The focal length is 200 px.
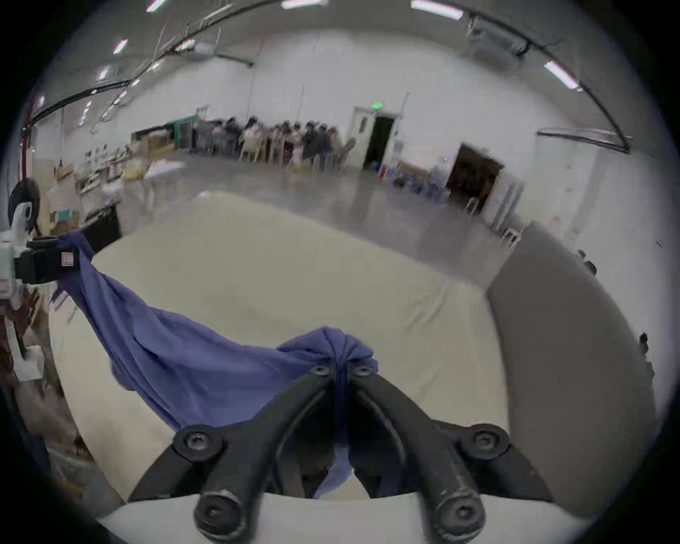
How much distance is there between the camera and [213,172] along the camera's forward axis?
11.520 ft

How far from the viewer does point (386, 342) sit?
63.1 cm

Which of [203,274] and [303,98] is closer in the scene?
[203,274]

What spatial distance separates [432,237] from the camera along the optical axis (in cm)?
301.8

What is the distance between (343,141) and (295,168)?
8.828 ft

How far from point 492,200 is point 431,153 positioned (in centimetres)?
246.4

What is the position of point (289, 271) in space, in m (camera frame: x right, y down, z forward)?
(-0.207, -0.003, 0.800)

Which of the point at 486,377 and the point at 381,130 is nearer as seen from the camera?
the point at 486,377

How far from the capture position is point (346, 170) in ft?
18.691

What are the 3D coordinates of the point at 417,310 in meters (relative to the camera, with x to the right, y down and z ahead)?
(0.320, 0.160, 0.784)

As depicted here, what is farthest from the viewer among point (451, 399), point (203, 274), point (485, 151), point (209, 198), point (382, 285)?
point (485, 151)

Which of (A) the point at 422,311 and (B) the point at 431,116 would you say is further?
(B) the point at 431,116

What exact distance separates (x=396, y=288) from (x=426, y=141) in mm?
6342

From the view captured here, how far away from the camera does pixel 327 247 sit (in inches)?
39.64

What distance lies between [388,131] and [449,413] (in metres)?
7.045

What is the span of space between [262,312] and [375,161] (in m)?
6.909

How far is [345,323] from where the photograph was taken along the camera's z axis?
2.178 feet

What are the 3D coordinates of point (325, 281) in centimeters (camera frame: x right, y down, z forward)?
(-5.9, 3.6, 80.5)

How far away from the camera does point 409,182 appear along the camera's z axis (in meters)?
5.334

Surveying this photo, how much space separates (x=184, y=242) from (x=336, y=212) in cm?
226.7

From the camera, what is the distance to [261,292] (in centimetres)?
68.0

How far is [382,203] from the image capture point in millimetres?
3763

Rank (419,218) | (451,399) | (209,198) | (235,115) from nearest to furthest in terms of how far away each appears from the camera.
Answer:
(451,399)
(209,198)
(419,218)
(235,115)
